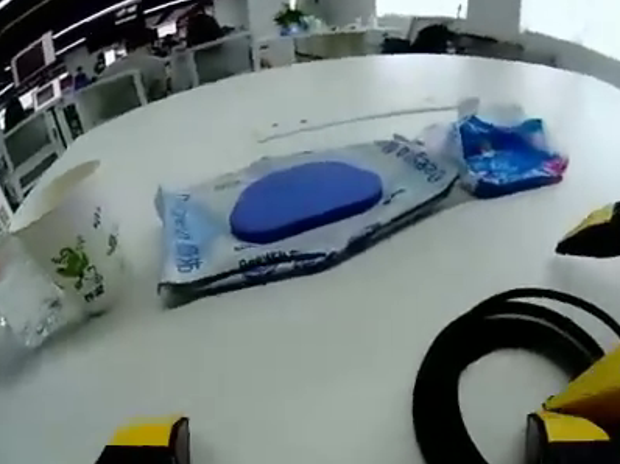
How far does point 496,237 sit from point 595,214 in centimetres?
7.1

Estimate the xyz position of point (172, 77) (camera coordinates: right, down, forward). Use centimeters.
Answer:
(-92.2, -104.5, 187.9)

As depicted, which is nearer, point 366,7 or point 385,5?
point 385,5

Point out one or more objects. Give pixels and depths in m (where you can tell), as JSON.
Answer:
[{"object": "smaller blue crinkled packet", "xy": [511, 154], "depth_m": 0.262}, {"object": "flat blue-and-white wipes pack", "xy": [299, 209], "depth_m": 0.219}, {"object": "coiled black cable", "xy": [503, 382]}, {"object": "paper cup", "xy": [73, 231], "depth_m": 0.153}]

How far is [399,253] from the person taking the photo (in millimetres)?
191

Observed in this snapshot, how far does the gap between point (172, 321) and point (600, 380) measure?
20.6cm

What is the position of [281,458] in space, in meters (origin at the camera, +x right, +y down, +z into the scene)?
(-0.014, 0.087, 0.107)

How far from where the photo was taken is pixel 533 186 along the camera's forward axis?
23.8cm

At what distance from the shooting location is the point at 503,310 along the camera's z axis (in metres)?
0.137

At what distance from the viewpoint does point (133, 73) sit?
165.1 centimetres

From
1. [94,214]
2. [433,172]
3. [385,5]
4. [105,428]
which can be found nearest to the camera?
[105,428]

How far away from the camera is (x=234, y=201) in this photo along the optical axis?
0.796 ft

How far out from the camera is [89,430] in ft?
0.395

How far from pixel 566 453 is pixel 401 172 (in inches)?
8.67

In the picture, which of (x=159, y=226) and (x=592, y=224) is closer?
(x=592, y=224)

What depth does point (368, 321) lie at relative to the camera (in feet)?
0.509

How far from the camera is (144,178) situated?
0.351m

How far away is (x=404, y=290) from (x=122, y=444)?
0.487 feet
